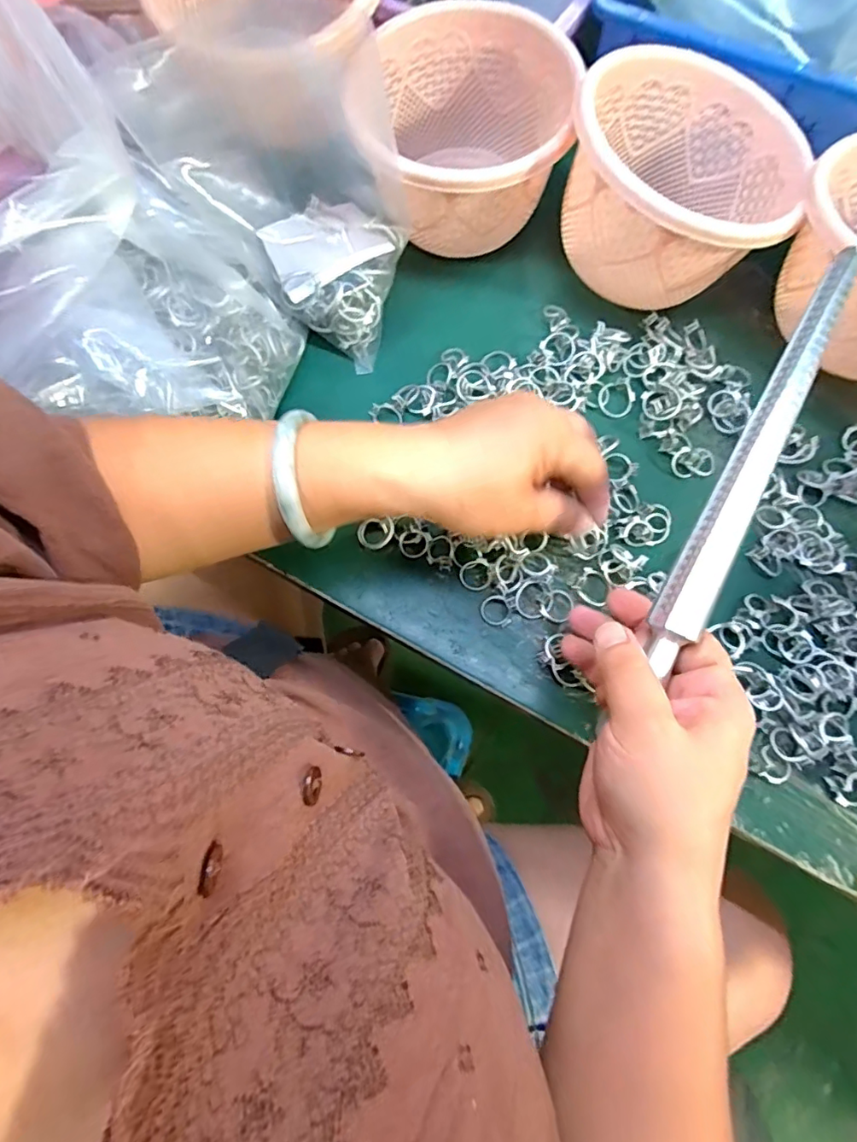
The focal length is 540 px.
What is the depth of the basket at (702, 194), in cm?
34.8
